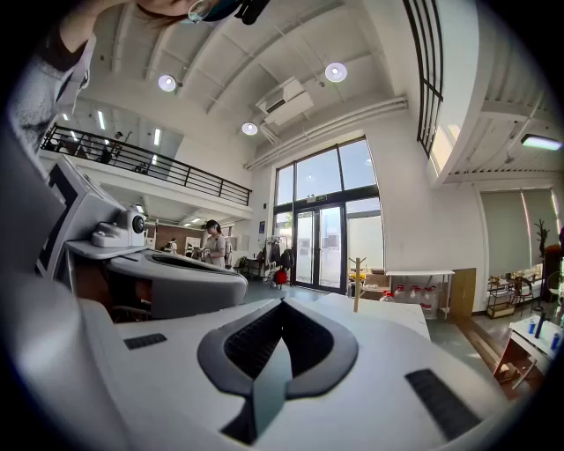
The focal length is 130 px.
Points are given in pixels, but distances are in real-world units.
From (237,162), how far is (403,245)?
6.153 meters

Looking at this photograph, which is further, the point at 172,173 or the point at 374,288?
the point at 172,173

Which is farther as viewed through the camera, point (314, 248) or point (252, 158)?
point (252, 158)

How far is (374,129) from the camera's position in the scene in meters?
2.755

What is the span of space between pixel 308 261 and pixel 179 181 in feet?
15.818

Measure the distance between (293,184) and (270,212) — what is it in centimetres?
128.8

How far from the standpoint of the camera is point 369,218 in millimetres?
2933

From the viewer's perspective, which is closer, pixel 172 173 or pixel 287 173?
pixel 172 173

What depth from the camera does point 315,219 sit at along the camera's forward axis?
12.719ft

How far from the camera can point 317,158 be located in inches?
161.98

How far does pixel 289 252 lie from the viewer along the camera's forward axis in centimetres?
380.8

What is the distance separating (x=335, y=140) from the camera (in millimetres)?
3554

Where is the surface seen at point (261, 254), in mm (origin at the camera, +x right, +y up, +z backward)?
(-778, -906, -4500)

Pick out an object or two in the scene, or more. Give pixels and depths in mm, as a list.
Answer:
- mug tree (358,281): 600 mm

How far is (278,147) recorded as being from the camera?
14.271 ft

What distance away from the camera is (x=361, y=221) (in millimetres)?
3057

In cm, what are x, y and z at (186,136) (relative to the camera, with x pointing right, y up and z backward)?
(-342.4, 320.1, -350.6)

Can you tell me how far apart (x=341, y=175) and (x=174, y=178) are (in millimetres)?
5065
